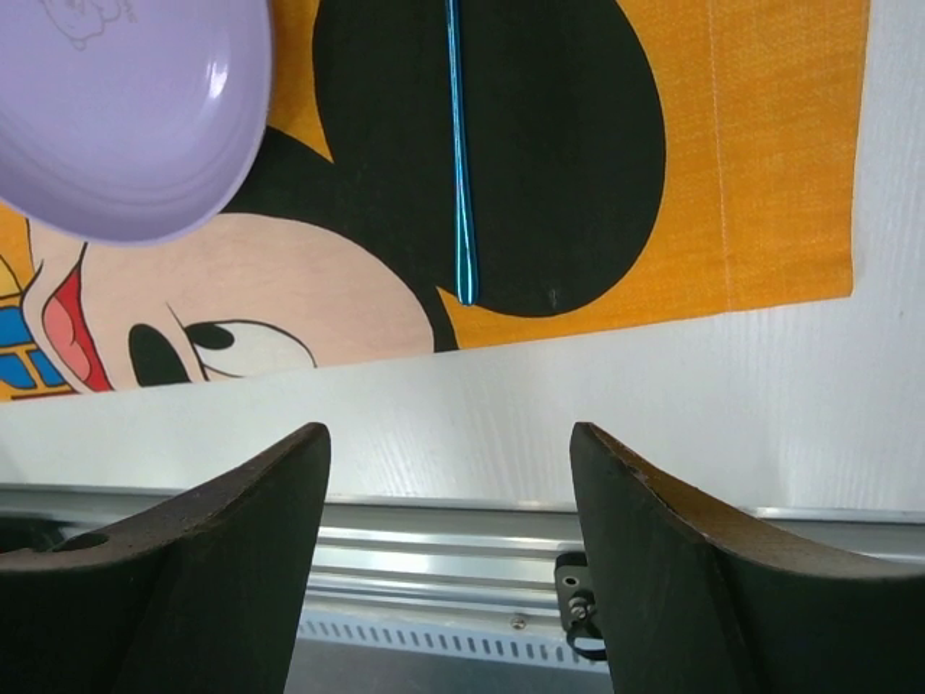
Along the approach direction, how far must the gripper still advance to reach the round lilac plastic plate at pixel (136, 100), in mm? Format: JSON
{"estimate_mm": 170}

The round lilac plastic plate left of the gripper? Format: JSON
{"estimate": true}

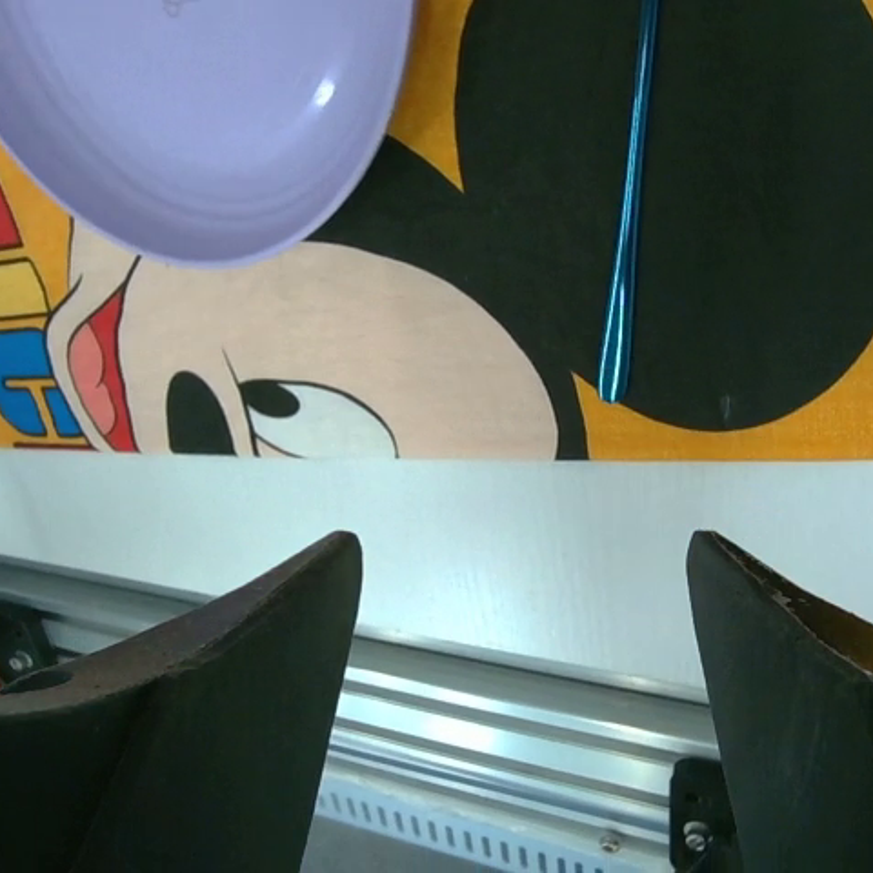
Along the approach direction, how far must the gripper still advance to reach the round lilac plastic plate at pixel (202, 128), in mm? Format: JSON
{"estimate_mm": 179}

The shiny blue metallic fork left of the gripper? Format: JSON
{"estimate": false}

